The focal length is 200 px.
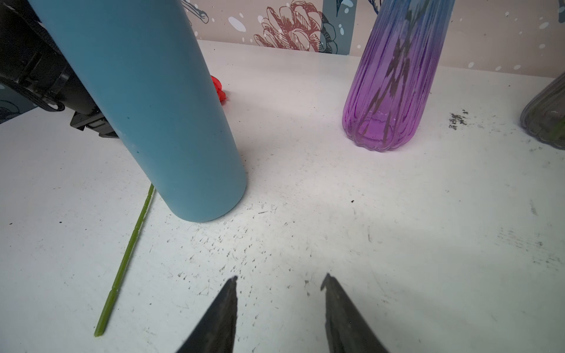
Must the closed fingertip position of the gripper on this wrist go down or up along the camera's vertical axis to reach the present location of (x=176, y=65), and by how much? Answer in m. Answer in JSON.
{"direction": "up", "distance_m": 0.119}

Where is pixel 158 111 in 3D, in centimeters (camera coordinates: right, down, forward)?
(-8.7, -4.1, 13.9)

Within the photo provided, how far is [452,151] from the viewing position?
285 millimetres

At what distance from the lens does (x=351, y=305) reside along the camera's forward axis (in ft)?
0.243

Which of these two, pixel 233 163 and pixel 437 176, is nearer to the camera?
pixel 233 163

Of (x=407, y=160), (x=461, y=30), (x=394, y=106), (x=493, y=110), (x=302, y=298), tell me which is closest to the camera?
(x=302, y=298)

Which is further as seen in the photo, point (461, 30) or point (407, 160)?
point (461, 30)

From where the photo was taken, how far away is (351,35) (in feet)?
1.711

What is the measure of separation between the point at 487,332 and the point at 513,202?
153 mm

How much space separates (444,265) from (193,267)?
0.248m

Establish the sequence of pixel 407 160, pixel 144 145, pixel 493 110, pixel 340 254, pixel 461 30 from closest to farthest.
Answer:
pixel 144 145 < pixel 340 254 < pixel 407 160 < pixel 493 110 < pixel 461 30

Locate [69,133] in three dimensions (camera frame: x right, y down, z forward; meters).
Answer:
(-0.401, -0.071, 0.374)

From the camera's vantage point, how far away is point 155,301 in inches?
7.30

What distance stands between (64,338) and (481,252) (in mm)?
392

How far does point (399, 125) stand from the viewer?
25.7 cm

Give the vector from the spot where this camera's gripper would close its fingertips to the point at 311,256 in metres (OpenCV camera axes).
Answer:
(0.031, 0.029, 0.109)

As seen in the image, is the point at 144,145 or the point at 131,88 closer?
the point at 131,88

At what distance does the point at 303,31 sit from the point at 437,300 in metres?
0.627

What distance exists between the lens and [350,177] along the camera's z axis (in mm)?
267

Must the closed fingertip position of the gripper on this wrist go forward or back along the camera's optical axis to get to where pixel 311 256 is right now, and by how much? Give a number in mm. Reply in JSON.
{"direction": "forward", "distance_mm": 109}

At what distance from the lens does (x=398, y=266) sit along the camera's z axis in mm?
192

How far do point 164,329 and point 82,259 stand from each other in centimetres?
13.0

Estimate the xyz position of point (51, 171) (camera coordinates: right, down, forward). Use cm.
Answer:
(-36.0, -0.3, 30.9)

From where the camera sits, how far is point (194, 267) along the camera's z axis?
0.666ft

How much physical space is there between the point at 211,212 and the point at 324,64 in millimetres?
463

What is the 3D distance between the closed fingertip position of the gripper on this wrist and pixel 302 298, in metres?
0.104

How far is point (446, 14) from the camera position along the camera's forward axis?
0.195 meters
